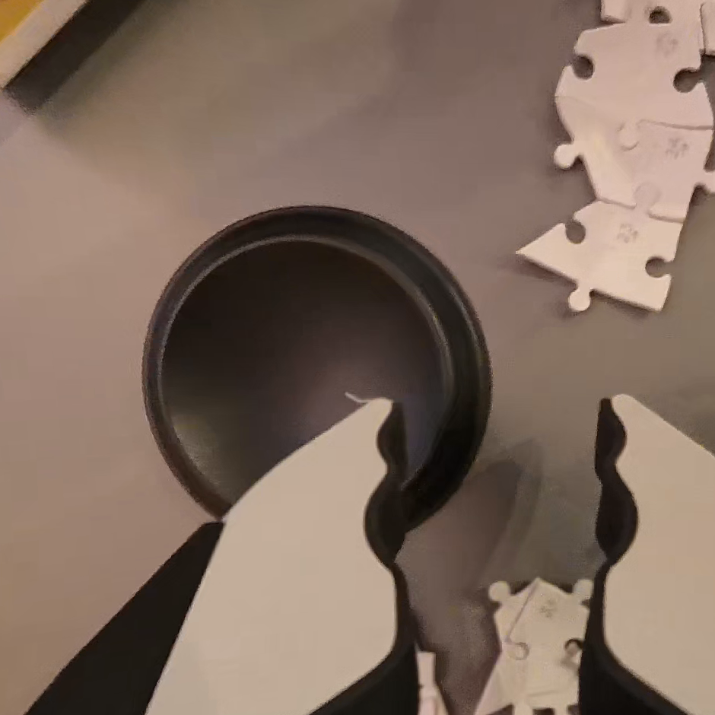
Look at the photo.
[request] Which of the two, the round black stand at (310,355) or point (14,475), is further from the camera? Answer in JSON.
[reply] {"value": "point (14,475)"}
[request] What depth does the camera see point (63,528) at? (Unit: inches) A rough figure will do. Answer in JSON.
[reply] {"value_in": 7}
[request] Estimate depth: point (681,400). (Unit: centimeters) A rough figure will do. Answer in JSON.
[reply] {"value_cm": 15}
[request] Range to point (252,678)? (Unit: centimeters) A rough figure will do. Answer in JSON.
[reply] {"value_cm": 7}
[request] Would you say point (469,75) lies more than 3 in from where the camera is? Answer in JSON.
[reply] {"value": true}
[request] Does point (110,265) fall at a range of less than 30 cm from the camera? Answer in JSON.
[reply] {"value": true}
